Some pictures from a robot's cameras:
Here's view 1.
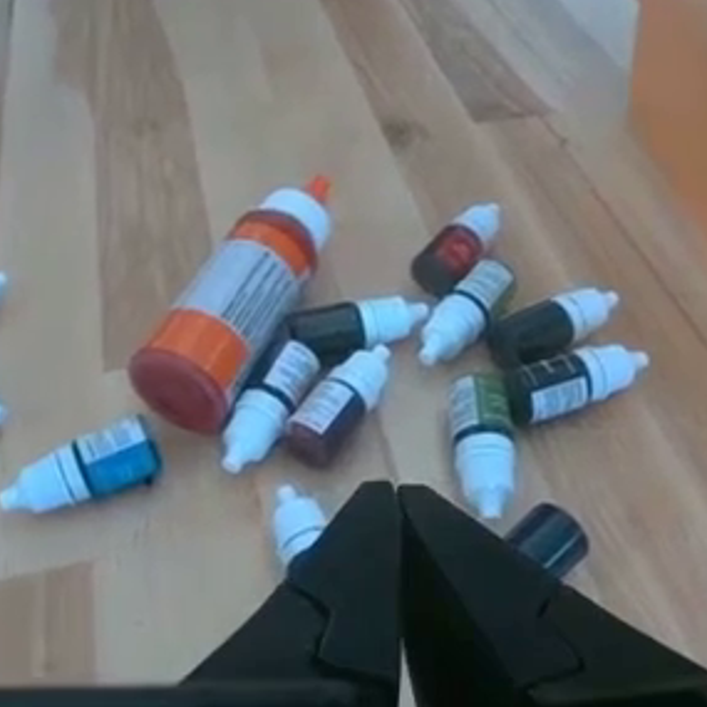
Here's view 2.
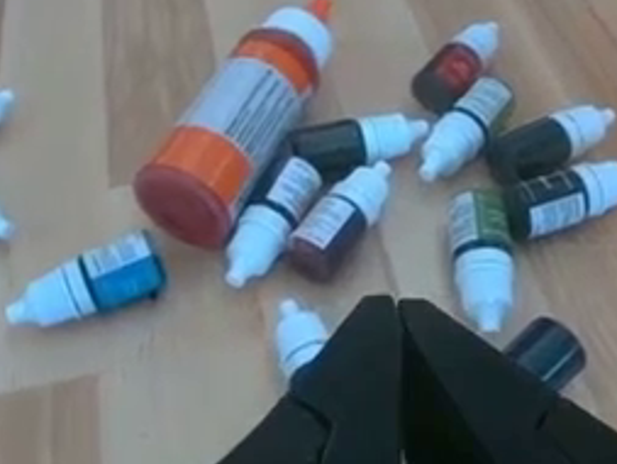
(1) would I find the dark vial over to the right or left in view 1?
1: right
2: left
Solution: 1
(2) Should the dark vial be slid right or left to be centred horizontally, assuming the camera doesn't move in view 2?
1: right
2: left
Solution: 2
